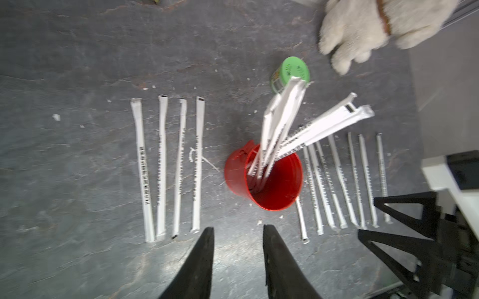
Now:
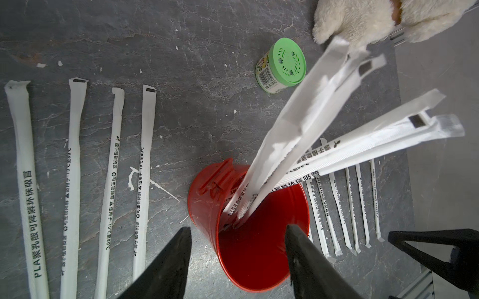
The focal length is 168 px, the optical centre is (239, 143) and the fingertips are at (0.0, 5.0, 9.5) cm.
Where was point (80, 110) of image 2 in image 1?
[164, 113]
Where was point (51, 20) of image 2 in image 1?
[149, 62]
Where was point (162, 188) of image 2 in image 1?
[209, 162]
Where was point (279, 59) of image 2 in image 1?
[287, 72]
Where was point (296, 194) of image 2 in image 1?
[294, 162]
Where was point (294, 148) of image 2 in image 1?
[281, 131]
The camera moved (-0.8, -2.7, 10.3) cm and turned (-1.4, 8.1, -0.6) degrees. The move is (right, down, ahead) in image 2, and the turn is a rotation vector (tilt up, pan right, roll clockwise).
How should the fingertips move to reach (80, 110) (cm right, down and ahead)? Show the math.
Same point in image 1: (164, 113)
Lens distortion: small
Corrected for the turn = (164, 113) rotated by (1.4, -8.1, 0.6) degrees = (133, 105)
Parallax in x = 133 - 80 = 53 px
Pixels from centre = 133 - 239 = -106 px
Depth = (focal length * move right - pixels from centre * move ahead) / parallax = (168 * (-0.8) - (-106) * 10.3) / 53 = (-134.4 - (-1091.8)) / 53 = 957.4 / 53 = 18.1 cm
Right of the camera ~ -17.2 cm
Down from the camera ~ -3.2 cm
Offset = (right, down, depth) - fingertips = (-17.2, -3.2, 18.1) - (0.0, 5.0, 9.5) = (-17.2, -8.2, 8.6) cm
Is that point where the fingertips would close? no
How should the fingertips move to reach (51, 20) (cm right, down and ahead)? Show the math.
Same point in image 1: (149, 62)
Lens distortion: small
Corrected for the turn = (149, 62) rotated by (1.4, -8.1, 0.6) degrees = (115, 48)
Parallax in x = 115 - 51 = 64 px
Pixels from centre = 115 - 239 = -124 px
Depth = (focal length * move right - pixels from centre * move ahead) / parallax = (168 * (-0.8) - (-124) * 10.3) / 64 = (-134.4 - (-1277.2)) / 64 = 1142.8 / 64 = 17.9 cm
Right of the camera ~ -20.1 cm
Down from the camera ~ -12.2 cm
Offset = (right, down, depth) - fingertips = (-20.1, -12.2, 17.9) - (0.0, 5.0, 9.5) = (-20.1, -17.2, 8.4) cm
Is that point where the fingertips would close? no
